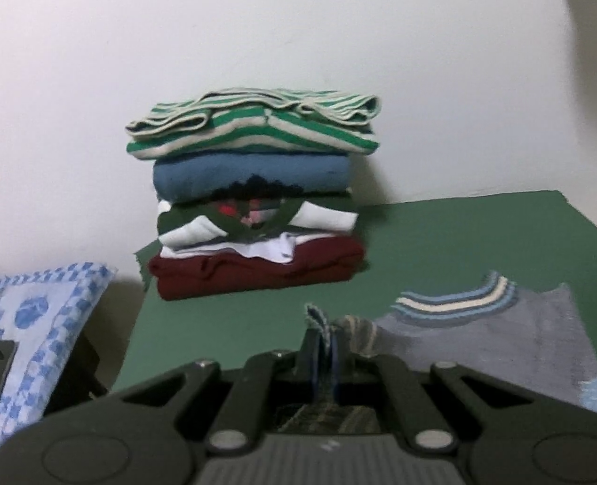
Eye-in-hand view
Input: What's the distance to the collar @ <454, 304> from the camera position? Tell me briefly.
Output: Roughly 350 millimeters from the viewpoint.
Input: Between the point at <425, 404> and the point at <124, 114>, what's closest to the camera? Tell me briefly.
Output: The nearer one is the point at <425, 404>.
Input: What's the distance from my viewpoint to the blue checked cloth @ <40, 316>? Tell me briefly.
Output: Depth: 411 millimeters.
